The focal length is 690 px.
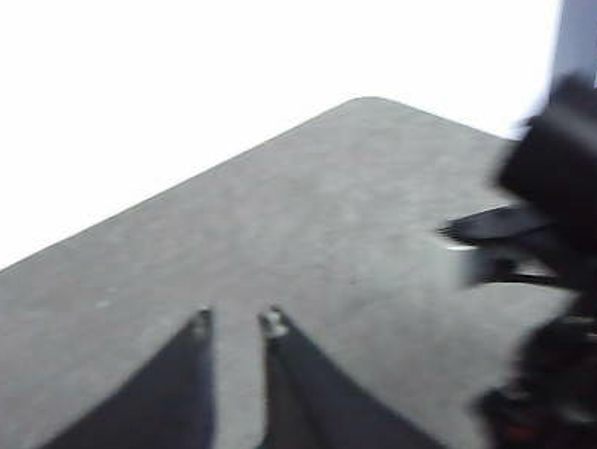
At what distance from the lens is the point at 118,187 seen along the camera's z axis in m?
0.831

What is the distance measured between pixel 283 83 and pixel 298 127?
84 millimetres

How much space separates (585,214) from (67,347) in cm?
50.1

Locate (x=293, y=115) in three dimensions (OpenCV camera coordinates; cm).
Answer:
(-0.7, -16.1, 101.3)

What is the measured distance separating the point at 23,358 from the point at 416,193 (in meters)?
0.495

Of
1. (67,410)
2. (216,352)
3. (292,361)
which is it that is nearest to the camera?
(292,361)

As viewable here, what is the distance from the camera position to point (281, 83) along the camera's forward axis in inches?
38.06

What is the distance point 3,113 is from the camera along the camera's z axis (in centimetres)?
68.7

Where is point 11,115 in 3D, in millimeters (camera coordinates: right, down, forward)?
(-297, -113, 695)

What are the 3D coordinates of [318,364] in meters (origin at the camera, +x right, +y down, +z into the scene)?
(0.003, 0.021, 0.107)

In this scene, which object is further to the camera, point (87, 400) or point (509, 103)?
point (509, 103)

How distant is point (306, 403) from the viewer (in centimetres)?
9.3

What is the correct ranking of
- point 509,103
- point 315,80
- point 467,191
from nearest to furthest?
point 467,191
point 315,80
point 509,103

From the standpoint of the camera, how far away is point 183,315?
692 mm

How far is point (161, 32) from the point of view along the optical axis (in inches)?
31.01

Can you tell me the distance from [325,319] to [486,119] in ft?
2.462

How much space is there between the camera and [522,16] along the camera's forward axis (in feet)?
4.513

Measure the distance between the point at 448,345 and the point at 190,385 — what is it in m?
0.588

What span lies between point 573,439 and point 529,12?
119.8 centimetres

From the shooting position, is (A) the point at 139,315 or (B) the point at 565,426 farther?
(A) the point at 139,315

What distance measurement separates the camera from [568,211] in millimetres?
311

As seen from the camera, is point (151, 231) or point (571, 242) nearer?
point (571, 242)

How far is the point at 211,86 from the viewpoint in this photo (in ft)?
2.874
